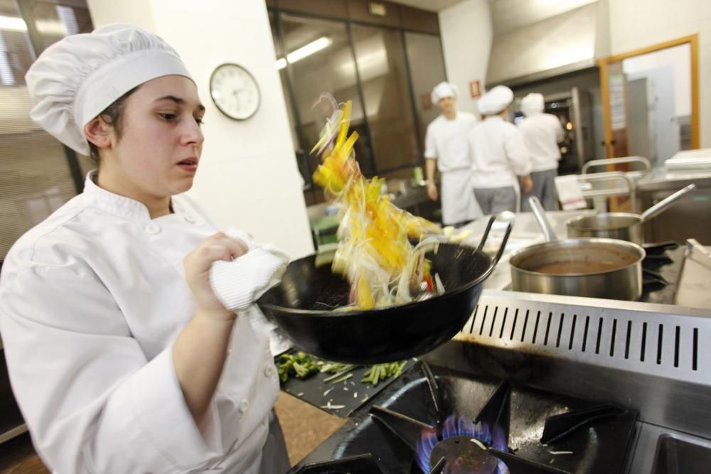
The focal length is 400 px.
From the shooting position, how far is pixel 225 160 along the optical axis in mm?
2816

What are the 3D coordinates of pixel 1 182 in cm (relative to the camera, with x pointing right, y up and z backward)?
(-213, 33, -242)

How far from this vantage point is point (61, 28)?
268 cm

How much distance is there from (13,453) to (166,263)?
257cm

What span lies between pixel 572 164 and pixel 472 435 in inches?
221

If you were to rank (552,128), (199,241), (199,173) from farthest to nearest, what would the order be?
(552,128) → (199,173) → (199,241)

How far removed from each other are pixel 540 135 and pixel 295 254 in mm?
3085

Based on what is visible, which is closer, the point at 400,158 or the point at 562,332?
the point at 562,332

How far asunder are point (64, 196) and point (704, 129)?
6628mm

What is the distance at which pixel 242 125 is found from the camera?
292cm

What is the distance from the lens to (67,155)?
269cm

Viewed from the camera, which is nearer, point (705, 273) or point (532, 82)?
point (705, 273)

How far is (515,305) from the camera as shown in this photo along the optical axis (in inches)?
36.9

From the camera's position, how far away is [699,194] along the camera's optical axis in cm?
203

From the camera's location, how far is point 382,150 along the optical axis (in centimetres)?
523

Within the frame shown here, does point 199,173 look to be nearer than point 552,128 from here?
Yes

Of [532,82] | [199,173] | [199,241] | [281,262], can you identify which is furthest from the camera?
[532,82]

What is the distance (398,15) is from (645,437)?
5.82m

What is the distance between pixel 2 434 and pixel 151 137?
8.74ft

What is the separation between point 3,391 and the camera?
2.45m

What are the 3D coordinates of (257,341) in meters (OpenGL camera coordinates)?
(-0.23, -0.25, -0.96)

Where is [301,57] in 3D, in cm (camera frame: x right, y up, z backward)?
(-58, 191, -430)

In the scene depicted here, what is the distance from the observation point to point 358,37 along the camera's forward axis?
4965 mm
